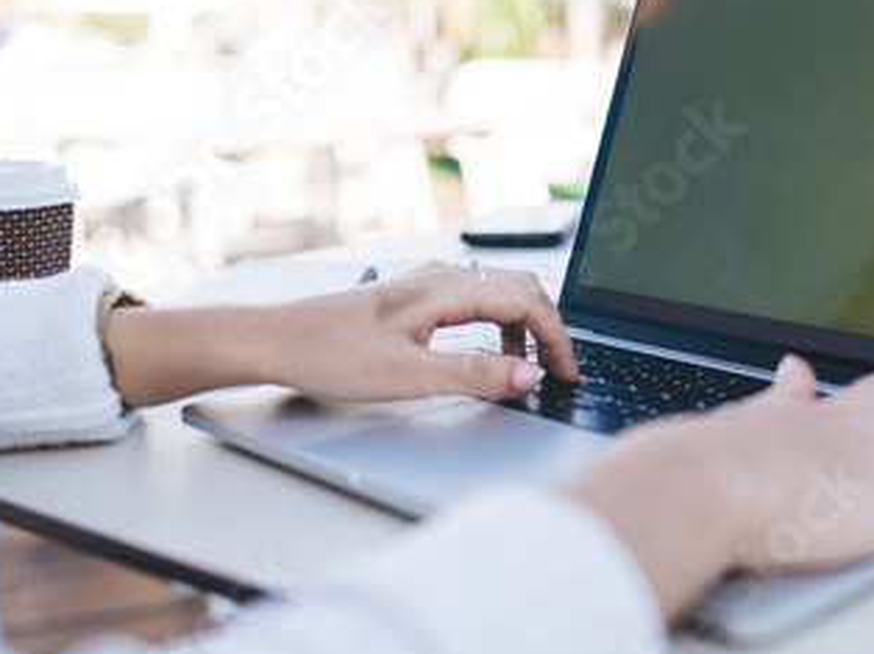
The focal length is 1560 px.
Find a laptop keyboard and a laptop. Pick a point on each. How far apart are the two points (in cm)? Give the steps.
Laptop keyboard: at (630, 388), depth ≈ 61.3 cm
Laptop: at (836, 210), depth ≈ 63.3 cm
Gap in the image plane ≈ 11.0 cm
Depth gap = 63.3 - 61.3 = 2.0 cm
Distance = sqrt(gap in the image plane^2 + depth gap^2) = sqrt(11.0^2 + 2.0^2) = 11.2 cm
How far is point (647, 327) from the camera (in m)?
0.68
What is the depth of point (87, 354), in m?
0.58
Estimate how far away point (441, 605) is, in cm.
38.3
